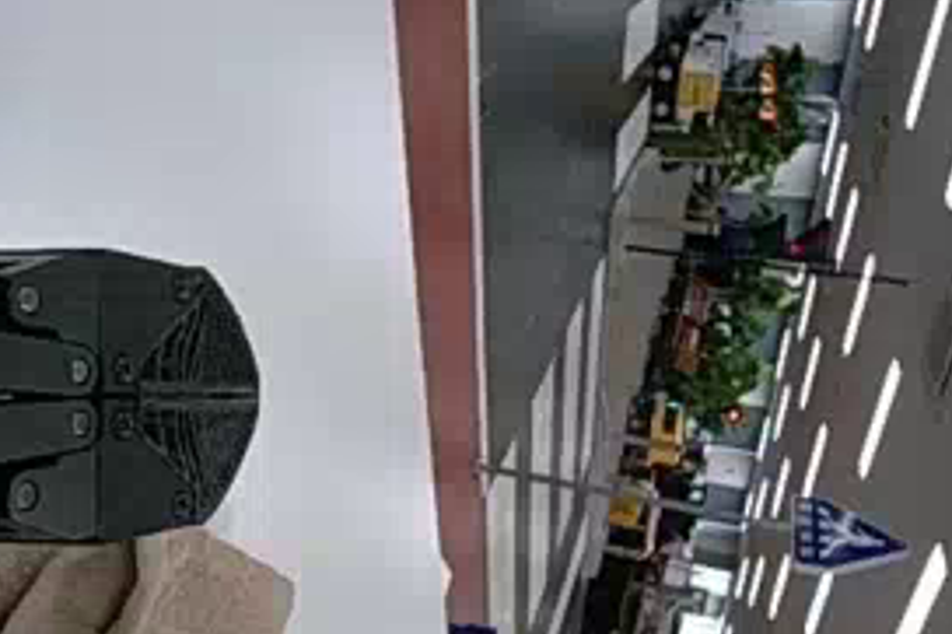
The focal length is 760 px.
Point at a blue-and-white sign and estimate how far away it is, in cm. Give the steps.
Location: (841, 544)
Edges: (795, 532), (903, 543)
Apparent span = sqrt((903 - 795)**2 + (543 - 532)**2) = 109 px
Actual span ~ 46.0 cm
Depth = focal length * actual span / apparent span = 760 * 46.0 / 109 = 320.7 cm
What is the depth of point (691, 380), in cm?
1005.7
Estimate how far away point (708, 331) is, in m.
10.35
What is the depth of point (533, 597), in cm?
559.4
